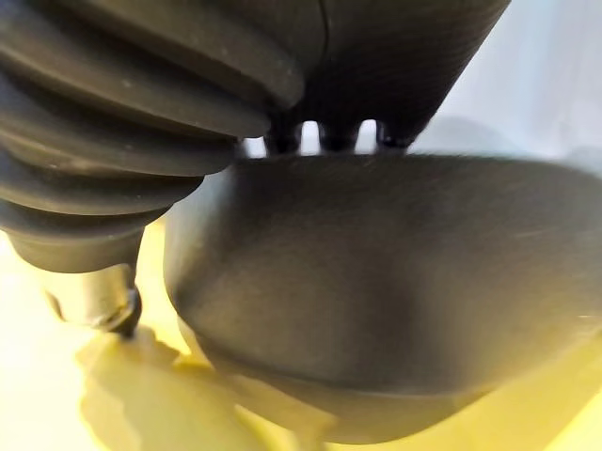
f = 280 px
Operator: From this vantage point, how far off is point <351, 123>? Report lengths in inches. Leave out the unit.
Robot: 2.7
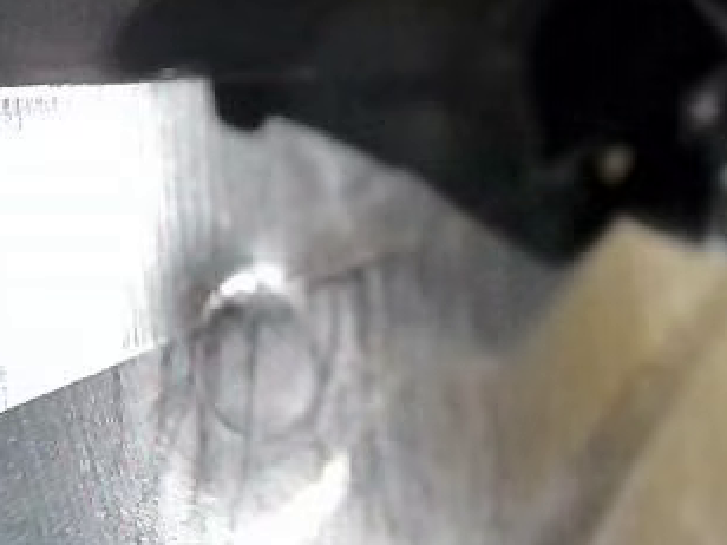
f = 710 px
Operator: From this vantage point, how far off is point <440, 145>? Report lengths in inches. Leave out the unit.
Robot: 3.4
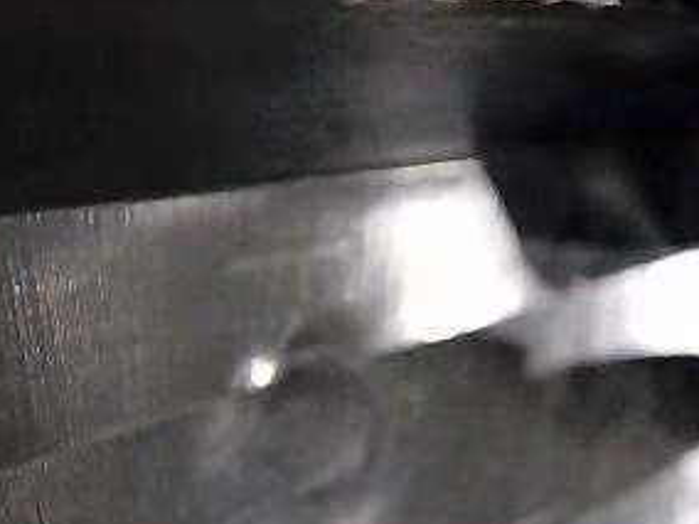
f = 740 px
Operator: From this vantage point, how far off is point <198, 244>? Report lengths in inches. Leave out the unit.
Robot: 2.8
